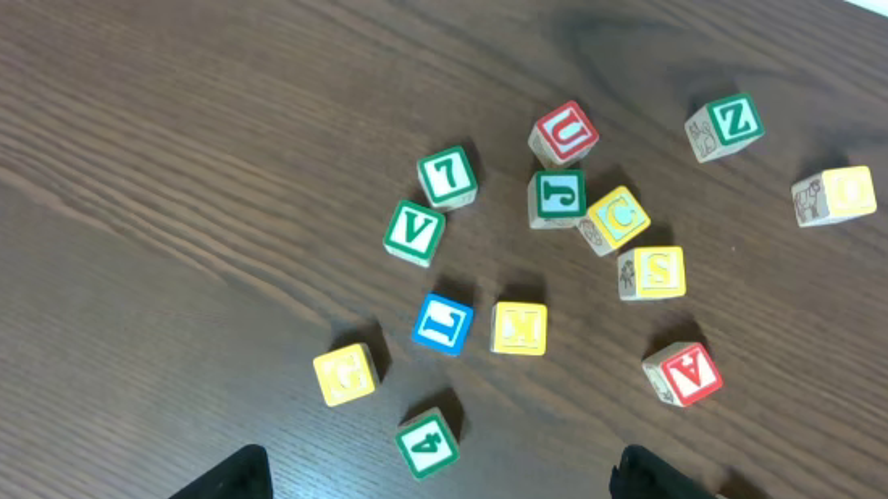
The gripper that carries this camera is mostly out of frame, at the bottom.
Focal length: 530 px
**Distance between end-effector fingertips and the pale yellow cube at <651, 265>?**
About 0.261 m straight-line.

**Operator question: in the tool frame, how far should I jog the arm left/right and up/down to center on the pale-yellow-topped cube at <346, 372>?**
It's 0.054 m left and 0.107 m down in the gripper's frame.

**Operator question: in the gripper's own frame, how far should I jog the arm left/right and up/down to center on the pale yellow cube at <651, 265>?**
In the tool frame, pointing the fingers straight at the pale yellow cube at <651, 265> calls for a shift of 0.129 m right and 0.053 m down.

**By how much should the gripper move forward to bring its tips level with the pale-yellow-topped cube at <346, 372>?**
0.186 m forward.

